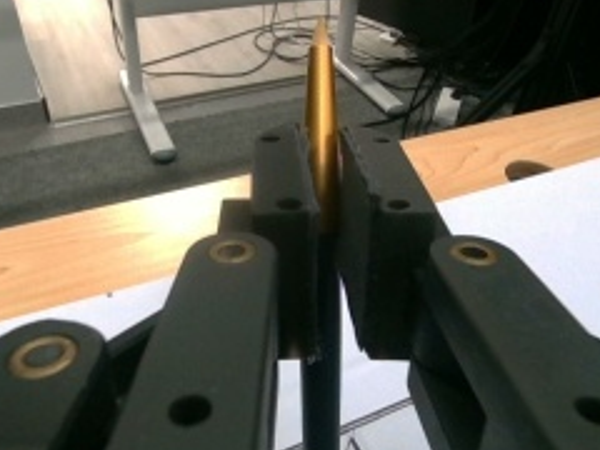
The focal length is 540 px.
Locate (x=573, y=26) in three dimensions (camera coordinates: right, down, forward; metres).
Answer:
(0.664, -0.483, 1.320)

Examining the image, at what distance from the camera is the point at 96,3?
2.289m

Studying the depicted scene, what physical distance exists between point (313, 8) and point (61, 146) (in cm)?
127.1

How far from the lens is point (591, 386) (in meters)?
0.056

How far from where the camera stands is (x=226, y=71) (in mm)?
1934

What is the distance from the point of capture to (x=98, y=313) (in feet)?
0.945

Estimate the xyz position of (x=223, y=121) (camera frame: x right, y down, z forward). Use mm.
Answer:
(-238, -323, 1685)

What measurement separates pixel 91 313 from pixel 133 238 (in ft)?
0.276

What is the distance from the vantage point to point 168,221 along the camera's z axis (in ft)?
1.241

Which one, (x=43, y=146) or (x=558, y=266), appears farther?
(x=43, y=146)

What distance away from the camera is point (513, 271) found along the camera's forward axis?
0.076 metres

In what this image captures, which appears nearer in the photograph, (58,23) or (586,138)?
(586,138)

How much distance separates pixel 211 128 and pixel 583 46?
1037 millimetres

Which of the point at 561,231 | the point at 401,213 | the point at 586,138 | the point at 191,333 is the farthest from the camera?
the point at 586,138

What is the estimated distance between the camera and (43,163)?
4.750 feet

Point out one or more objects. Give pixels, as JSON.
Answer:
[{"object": "pen", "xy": [321, 111]}]

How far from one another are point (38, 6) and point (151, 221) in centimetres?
227.3

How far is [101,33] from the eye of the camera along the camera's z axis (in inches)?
81.32
